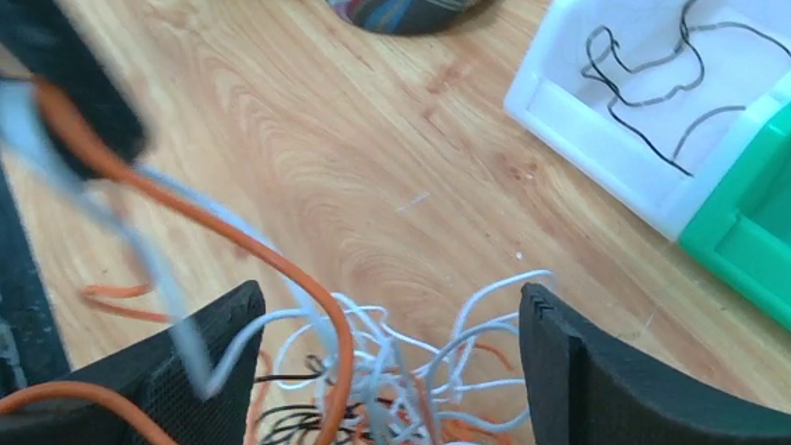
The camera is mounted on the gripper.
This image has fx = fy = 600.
As a diptych made by cutting this image in two, which panel omits the part of the white bin at 591,160, left or right?
a) left b) right
a
Pulling the white bin at 591,160 toward the side edge of the photo it's farthest from: left or right?
a) left b) right
a
